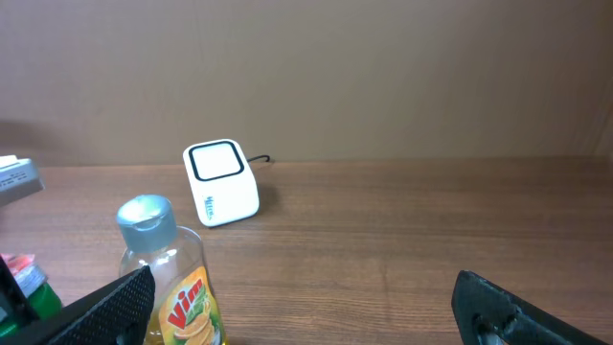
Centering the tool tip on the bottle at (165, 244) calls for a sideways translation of eighty-five millimetres to the left.
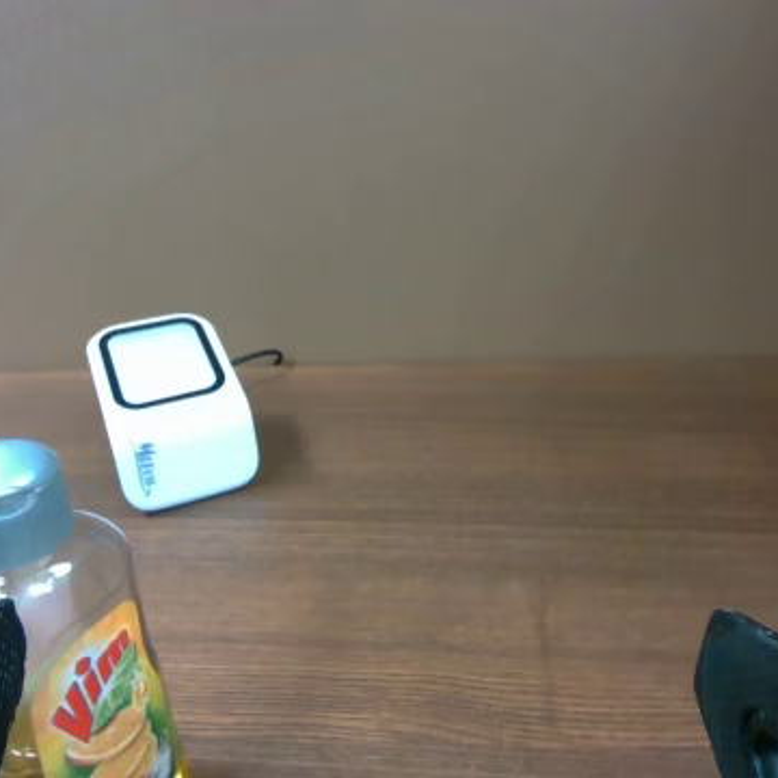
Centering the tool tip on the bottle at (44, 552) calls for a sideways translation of eighty-six millimetres to the left.
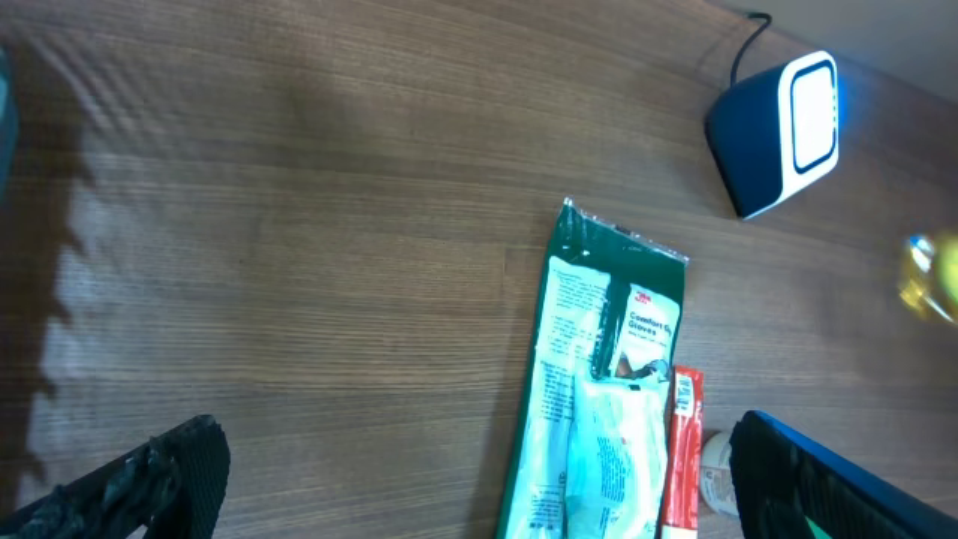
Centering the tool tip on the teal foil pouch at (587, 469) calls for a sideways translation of sixty-nine millimetres to the right.
